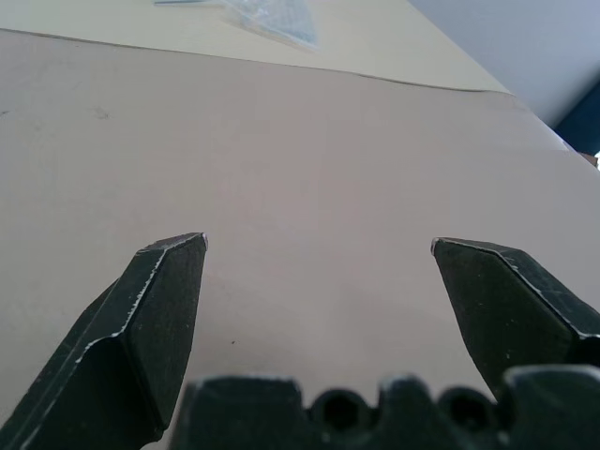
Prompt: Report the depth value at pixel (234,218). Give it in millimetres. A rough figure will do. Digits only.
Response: 154

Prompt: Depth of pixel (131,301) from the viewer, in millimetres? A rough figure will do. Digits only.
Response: 62

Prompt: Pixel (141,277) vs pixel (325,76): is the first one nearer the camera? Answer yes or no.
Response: Yes

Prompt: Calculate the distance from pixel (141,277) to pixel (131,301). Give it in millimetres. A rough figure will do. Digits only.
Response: 6

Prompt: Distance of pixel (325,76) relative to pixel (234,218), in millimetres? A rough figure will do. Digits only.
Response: 187

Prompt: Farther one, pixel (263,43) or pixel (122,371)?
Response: pixel (263,43)

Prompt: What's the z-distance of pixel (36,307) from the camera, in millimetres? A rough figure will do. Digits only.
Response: 108

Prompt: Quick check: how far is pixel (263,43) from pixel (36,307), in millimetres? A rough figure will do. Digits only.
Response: 263

